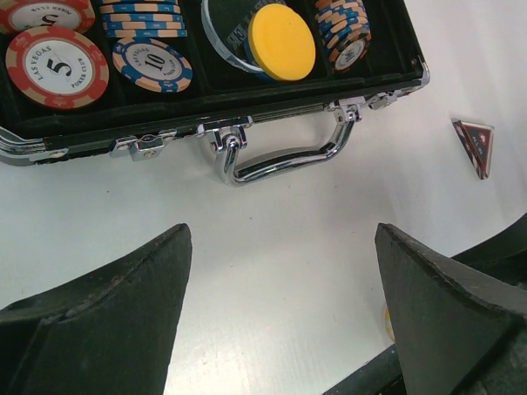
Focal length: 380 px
Question: Project the fingertip-to-yellow-rimmed disc at 281,40 vector onto the approach axis: how long is it? Roughly is fine.
Answer: 6 inches

